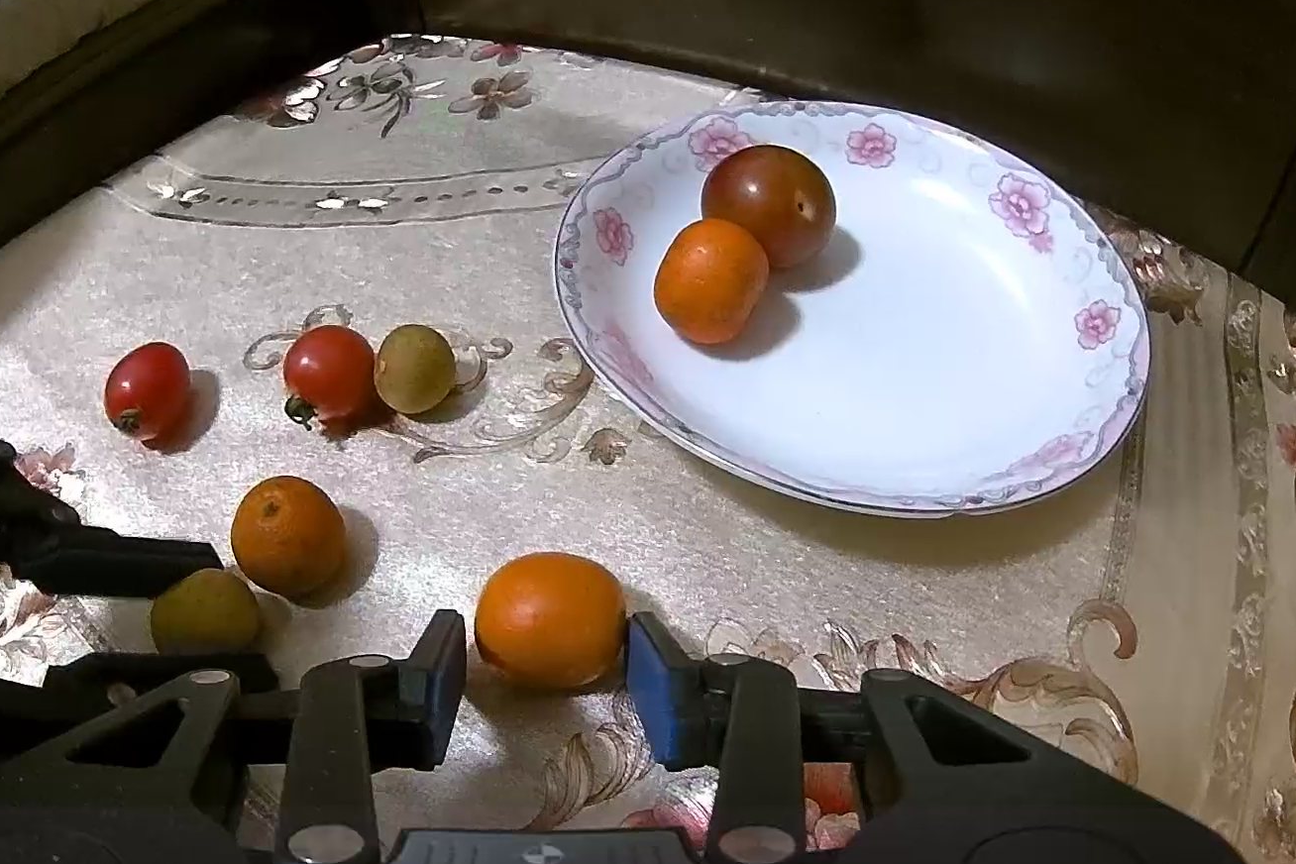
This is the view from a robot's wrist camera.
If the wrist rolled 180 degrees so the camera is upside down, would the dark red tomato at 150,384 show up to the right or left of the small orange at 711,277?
Right.
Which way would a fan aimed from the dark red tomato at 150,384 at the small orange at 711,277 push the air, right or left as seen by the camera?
Right.
